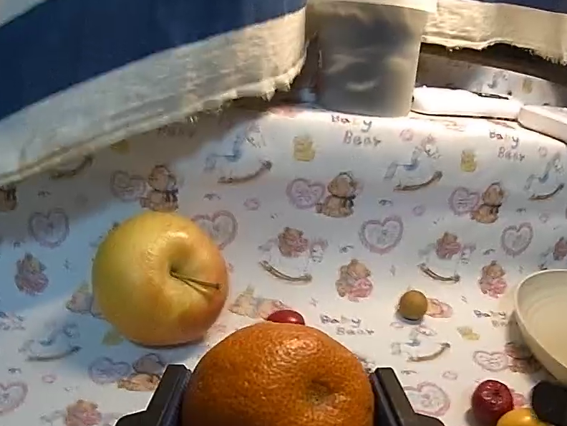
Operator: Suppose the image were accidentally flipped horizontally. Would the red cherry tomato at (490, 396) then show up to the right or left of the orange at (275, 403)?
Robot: left
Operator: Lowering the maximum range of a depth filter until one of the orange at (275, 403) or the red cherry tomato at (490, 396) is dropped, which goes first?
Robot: the red cherry tomato
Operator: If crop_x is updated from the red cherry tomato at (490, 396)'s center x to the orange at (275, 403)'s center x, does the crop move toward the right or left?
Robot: left
